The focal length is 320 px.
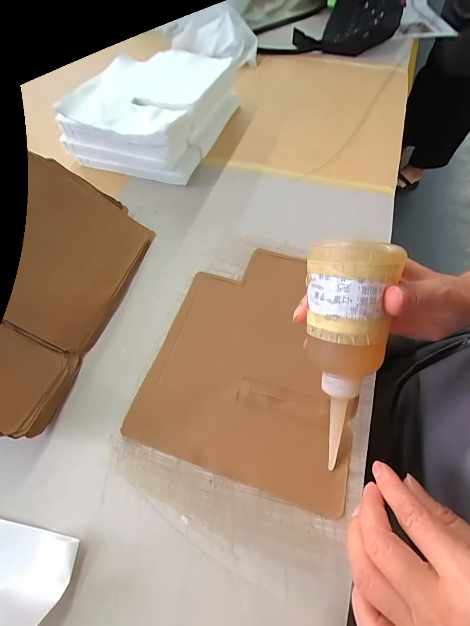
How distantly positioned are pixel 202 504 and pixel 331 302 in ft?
0.615

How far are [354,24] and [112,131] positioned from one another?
55.8 cm

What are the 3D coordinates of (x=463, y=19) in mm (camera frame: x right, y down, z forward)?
(676, -869, 949)

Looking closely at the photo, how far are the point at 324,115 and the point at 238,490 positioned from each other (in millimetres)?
755

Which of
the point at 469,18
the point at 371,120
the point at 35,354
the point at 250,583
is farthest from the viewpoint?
the point at 469,18

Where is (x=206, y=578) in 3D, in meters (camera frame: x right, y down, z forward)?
(-0.020, 0.192, 0.233)

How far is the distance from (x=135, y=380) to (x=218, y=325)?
9.8 cm

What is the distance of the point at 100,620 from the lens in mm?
221

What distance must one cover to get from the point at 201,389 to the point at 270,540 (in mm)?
130

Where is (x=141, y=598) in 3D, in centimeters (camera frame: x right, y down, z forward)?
(-6.6, 20.2, 22.7)

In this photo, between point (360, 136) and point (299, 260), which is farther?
point (360, 136)

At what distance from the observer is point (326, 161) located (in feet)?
2.698

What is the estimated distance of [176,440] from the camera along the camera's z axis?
281 mm

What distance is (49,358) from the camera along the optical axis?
30.0 cm

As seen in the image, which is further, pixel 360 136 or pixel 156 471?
pixel 360 136

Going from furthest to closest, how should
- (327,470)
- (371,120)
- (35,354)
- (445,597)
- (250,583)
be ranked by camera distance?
1. (371,120)
2. (35,354)
3. (327,470)
4. (250,583)
5. (445,597)

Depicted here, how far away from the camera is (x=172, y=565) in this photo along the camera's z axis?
0.236 m

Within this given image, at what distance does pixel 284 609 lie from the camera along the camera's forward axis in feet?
0.731

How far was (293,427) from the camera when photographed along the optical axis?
28.3 cm

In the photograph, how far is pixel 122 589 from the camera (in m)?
0.230

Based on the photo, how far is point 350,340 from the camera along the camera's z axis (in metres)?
0.218

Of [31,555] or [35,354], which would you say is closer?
[31,555]

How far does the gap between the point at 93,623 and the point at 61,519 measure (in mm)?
72
